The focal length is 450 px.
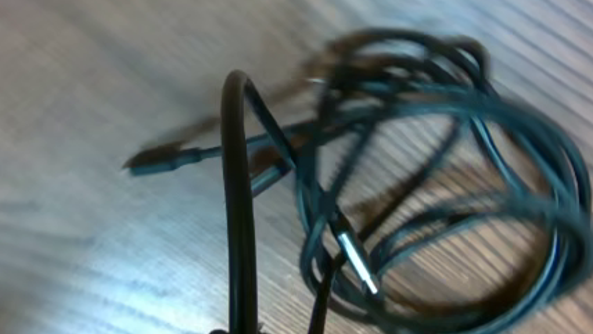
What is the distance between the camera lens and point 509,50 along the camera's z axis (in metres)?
0.201

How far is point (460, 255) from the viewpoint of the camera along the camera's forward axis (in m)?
0.228

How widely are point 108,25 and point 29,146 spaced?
0.230 ft

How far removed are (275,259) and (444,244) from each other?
83 millimetres

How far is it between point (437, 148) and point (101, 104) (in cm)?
15.3

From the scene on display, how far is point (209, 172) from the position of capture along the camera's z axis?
0.210 m

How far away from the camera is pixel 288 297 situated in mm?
231

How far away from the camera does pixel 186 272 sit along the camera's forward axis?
22.5 cm

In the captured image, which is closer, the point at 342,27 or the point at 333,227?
the point at 342,27

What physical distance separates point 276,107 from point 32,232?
140 millimetres

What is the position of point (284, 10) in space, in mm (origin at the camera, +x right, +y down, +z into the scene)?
(-6, -65, 192)

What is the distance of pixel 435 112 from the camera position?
0.206 metres

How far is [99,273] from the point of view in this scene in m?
0.224

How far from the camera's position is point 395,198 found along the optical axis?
21.8 centimetres

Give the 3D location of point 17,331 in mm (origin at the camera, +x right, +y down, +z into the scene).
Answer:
(-158, 93, 232)

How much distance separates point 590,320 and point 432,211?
0.106 meters

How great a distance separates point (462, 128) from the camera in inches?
8.24

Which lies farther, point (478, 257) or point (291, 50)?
point (478, 257)

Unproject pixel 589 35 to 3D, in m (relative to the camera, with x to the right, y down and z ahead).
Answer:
(0.119, -0.053, 0.201)
